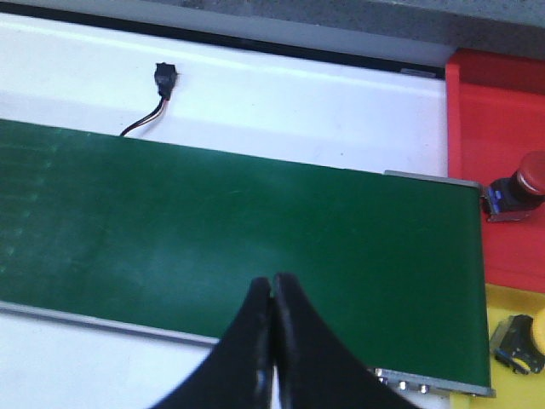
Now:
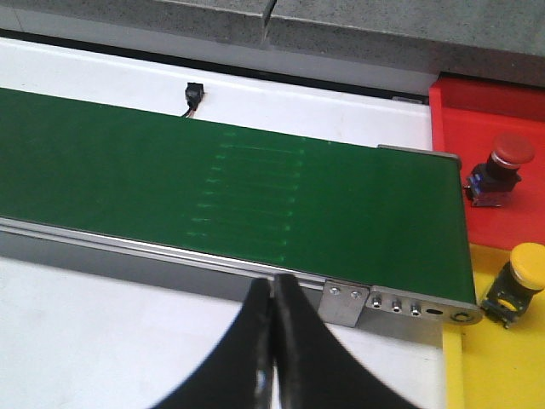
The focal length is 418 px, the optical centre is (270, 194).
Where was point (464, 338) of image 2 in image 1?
hidden
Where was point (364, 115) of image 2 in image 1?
[368, 97]
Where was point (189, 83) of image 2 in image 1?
[158, 65]
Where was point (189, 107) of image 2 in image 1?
[161, 97]
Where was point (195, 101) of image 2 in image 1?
[167, 89]
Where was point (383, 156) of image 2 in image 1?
[392, 187]
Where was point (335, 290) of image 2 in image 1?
hidden
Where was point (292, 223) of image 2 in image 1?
hidden
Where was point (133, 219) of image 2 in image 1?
[102, 295]
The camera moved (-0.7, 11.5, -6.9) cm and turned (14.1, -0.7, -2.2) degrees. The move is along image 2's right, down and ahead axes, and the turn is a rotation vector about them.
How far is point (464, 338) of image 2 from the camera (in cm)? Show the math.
In image 1: hidden, so can't triangulate
Depth by eye: about 35.7 cm
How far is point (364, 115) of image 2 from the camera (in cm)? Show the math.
In image 1: (368, 97)
Lens distortion: small
With the camera's turn undone = (368, 97) rotated by (-14.1, 0.7, 2.2) degrees = (373, 205)
Disparity in y = 205 - 115 = 90 px
Pixels from centre = 205 - 194 = 11 px
Depth = (focal length * move down - pixels from centre * move ahead) / disparity = (418 * 11.5 - 11 * (-6.9)) / 90 = (4807 - (-75.9)) / 90 = 4882.9 / 90 = 54.3 cm
